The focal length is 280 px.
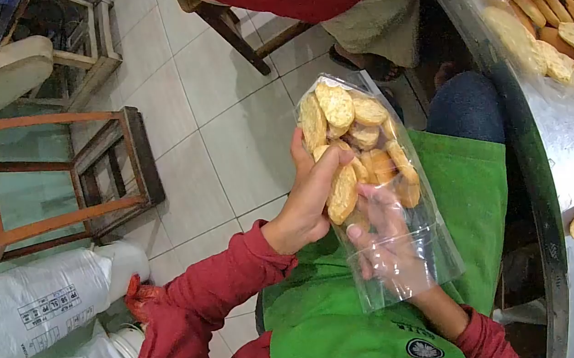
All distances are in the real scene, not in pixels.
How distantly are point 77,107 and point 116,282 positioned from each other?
3.450 feet

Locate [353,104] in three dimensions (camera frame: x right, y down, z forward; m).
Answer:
(0.081, -0.093, 0.333)

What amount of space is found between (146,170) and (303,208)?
107.6cm

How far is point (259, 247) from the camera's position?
280 millimetres

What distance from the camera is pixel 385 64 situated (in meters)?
0.865

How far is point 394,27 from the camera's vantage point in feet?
1.637

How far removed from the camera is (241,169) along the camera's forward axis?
1.087m

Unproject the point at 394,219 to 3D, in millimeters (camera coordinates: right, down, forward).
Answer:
(107, 39, 263)

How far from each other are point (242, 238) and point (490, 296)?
1.168ft

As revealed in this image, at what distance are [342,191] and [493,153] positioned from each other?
0.620 ft

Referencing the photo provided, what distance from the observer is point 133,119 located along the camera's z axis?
1.150m

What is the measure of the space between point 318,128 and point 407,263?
19.0 cm

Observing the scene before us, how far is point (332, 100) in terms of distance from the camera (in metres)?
0.337

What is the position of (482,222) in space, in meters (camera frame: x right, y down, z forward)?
(0.235, 0.050, 0.277)

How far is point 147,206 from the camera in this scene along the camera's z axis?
3.678ft

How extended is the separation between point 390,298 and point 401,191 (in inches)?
4.54

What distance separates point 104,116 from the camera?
1104mm

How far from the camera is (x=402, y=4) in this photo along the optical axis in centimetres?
42.3
